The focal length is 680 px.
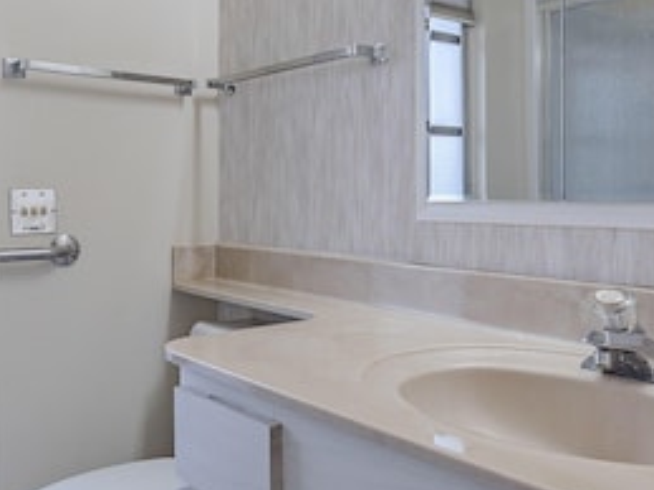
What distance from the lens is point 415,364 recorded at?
1007 mm

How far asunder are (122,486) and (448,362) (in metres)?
0.82

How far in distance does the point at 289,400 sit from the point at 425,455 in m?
0.21

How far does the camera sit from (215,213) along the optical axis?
200 cm

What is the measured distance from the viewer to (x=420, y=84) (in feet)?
4.54

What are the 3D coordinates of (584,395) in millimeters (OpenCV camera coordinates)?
(344, 197, 942)

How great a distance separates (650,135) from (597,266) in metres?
0.22

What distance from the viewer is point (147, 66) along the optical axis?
1828mm

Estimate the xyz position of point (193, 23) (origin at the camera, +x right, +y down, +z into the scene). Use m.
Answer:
(-0.39, -0.64, 1.91)

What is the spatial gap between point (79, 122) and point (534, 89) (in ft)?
3.70

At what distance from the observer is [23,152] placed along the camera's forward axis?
163 centimetres

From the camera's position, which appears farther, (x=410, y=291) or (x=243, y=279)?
(x=243, y=279)

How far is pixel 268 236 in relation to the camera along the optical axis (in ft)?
5.91

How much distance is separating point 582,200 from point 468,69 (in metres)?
0.34

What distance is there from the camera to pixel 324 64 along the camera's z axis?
5.24 feet

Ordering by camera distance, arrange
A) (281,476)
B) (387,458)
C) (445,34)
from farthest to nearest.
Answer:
(445,34) > (281,476) > (387,458)

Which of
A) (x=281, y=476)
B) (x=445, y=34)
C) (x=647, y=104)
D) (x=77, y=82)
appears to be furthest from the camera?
(x=77, y=82)

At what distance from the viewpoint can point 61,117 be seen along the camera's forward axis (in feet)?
5.54

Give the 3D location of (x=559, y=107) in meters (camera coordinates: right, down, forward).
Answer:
(0.40, -0.24, 1.17)

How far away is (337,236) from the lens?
5.26 feet

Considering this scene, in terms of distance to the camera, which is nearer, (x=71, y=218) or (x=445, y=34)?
(x=445, y=34)

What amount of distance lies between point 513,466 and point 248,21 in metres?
1.51

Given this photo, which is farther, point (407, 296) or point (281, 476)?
point (407, 296)
